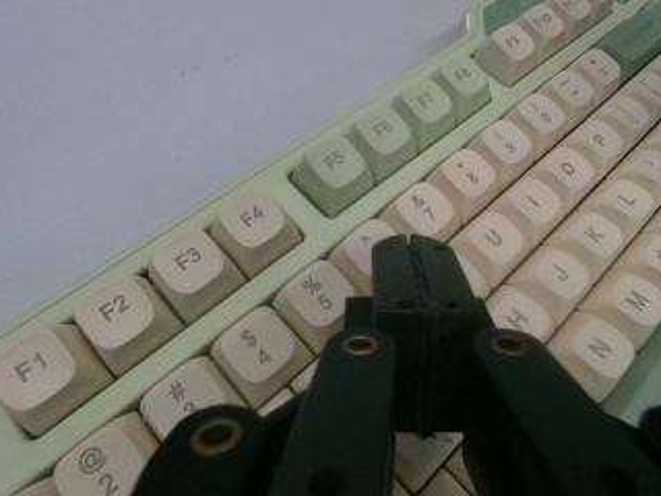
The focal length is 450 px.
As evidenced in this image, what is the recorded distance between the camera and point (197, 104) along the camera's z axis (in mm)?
194

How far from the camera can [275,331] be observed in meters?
0.105

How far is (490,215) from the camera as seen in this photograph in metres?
0.125

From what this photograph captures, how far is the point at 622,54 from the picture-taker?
0.158m

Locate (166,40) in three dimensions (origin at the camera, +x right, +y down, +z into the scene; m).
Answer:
(-0.077, -0.098, 0.216)

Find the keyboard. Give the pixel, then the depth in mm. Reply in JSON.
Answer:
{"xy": [583, 153], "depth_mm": 138}

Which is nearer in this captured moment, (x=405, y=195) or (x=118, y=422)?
(x=118, y=422)

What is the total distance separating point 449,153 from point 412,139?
0.046 ft

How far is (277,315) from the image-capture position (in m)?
0.108

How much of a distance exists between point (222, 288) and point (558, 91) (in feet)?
0.415

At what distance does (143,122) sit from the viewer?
0.618ft

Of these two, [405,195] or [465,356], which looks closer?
[465,356]

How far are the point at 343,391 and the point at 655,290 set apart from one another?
0.336ft

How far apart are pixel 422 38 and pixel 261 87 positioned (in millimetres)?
84

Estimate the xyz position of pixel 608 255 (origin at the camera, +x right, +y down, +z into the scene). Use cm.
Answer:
(7.8, 0.2, 12.0)

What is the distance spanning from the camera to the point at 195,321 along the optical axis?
0.113 meters

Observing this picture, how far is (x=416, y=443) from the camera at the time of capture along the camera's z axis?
88 millimetres

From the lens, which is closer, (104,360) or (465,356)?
(465,356)
